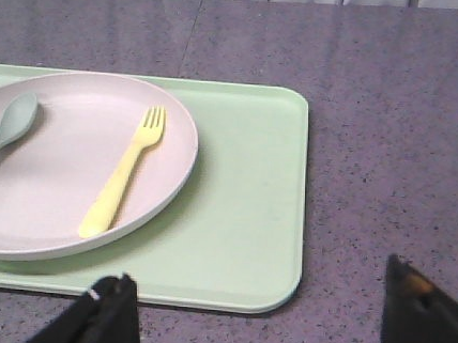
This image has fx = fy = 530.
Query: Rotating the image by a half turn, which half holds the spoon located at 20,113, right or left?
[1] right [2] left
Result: [1]
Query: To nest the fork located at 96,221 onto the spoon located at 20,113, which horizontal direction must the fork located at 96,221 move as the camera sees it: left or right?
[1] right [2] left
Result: [2]
